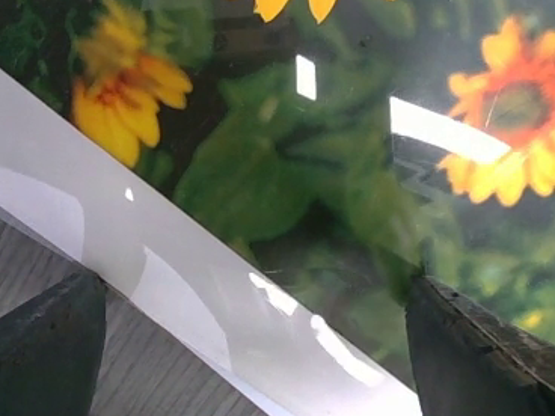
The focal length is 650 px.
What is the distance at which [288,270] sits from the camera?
0.15m

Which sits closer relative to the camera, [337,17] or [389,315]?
[337,17]

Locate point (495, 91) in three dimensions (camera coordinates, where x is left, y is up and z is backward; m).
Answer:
(-0.044, 0.024, -0.134)

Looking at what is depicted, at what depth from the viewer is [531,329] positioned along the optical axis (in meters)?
0.16

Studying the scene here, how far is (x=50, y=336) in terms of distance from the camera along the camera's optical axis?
10.8 centimetres

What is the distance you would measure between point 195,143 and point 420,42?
0.162ft

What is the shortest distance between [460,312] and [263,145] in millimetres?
52

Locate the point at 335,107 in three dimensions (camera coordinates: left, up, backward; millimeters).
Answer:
(-12, 20, -133)

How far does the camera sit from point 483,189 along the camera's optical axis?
0.469 ft

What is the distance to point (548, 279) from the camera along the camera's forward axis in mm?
154

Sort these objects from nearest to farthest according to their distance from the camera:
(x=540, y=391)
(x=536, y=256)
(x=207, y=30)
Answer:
(x=540, y=391) < (x=207, y=30) < (x=536, y=256)

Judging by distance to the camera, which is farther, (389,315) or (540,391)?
(389,315)

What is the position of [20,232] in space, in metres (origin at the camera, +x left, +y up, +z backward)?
(0.057, -0.005, -0.143)

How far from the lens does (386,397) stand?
0.545 feet

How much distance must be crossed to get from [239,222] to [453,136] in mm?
49

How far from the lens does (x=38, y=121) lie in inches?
5.14

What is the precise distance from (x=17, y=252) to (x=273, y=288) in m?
0.06

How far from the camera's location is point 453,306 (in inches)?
4.56

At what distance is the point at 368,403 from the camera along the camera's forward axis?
167 mm

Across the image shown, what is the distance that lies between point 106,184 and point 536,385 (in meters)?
0.09

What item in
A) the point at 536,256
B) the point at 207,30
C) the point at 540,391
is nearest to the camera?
the point at 540,391

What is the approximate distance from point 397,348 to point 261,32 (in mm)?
83
